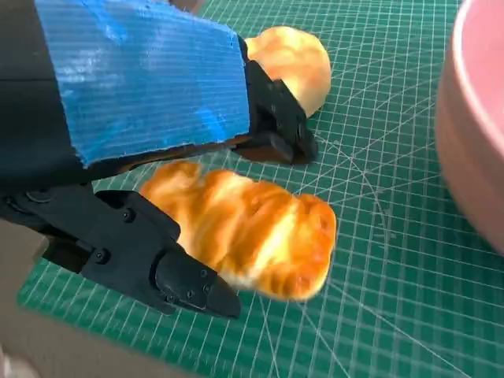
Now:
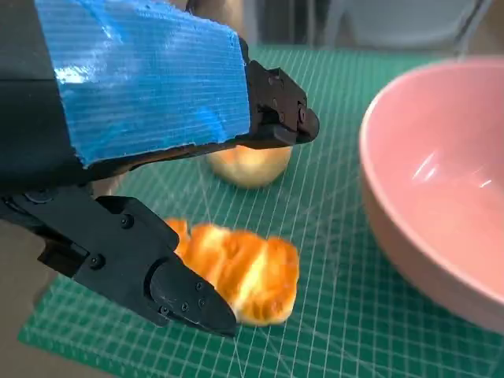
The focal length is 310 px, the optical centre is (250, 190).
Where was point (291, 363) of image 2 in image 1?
[331, 343]
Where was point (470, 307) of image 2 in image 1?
out of view
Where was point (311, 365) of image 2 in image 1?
[356, 345]
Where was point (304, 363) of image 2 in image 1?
[347, 343]
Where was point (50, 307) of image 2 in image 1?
[51, 268]
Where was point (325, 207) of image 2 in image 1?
[373, 153]
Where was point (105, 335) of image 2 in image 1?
[113, 302]
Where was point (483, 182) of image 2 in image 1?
out of view
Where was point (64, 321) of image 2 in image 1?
[66, 284]
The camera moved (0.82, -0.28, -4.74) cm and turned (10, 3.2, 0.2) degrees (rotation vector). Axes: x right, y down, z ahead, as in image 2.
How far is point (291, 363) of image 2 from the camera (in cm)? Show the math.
Same point in image 1: (331, 343)
Lens distortion: small
Without the rotation = (331, 343) rotated by (-10, -3.2, -0.2) degrees = (321, 414)
Shift in y = 414 - 363 = 51 px
Pixels from centre = 414 - 190 = 224 px
Depth = (focal length * move down - pixels from centre * move ahead) / shift = (310 * (-0.28) - 224 * (-4.74)) / 51 = (-86.8 - (-1061.76)) / 51 = 974.96 / 51 = 19.1 cm
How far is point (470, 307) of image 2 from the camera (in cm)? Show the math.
Same point in image 1: out of view, so can't triangulate
Estimated depth ~ 13.5 cm
